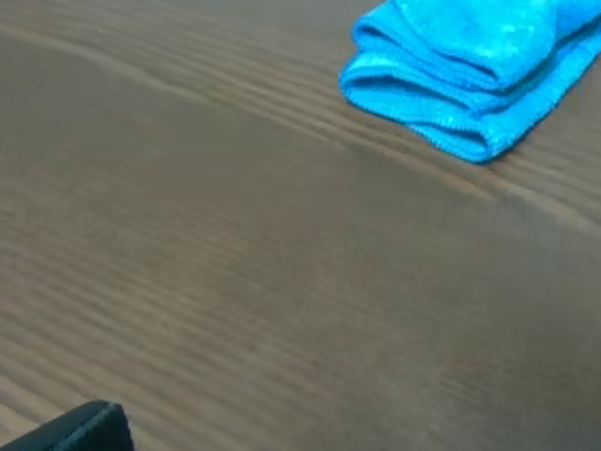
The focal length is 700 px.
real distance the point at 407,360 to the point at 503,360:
38 mm
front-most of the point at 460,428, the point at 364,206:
the point at 460,428
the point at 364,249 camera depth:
307 mm
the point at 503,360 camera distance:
263 mm
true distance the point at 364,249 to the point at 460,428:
92 mm
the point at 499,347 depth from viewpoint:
268 mm
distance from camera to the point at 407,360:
267 mm
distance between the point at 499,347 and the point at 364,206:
95 mm
